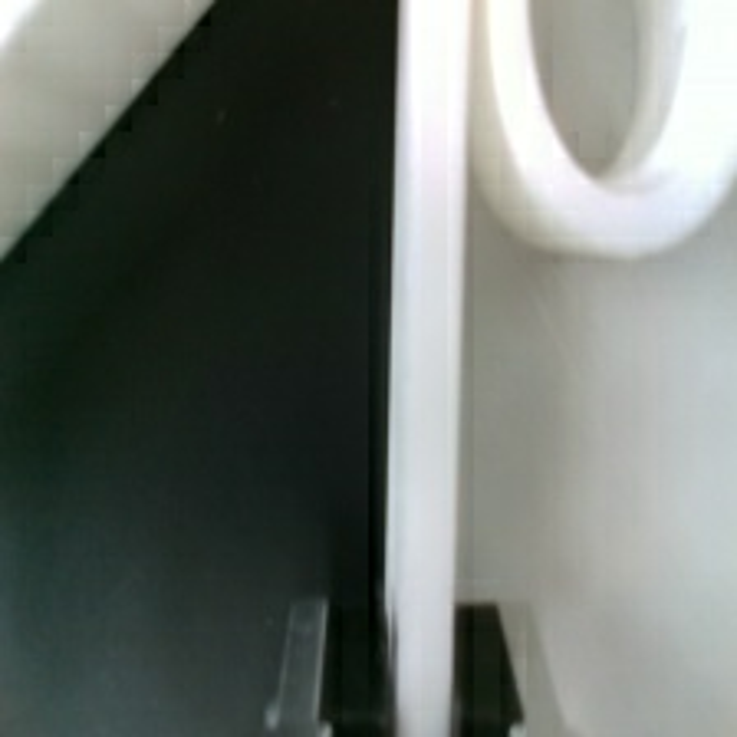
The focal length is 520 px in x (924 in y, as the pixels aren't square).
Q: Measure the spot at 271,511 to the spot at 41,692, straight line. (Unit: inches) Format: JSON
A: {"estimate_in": 2}
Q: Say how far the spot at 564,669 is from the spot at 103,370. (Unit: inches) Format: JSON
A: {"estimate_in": 3}
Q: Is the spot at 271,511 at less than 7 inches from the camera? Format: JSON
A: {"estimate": true}
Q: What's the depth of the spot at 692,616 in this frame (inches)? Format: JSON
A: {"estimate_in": 3}
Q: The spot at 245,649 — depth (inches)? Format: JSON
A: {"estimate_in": 4}
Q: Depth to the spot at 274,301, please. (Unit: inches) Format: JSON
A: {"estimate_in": 4}
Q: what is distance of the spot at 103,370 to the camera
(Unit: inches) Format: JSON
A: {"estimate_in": 4}
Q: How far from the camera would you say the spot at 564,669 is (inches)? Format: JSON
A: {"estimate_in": 3}
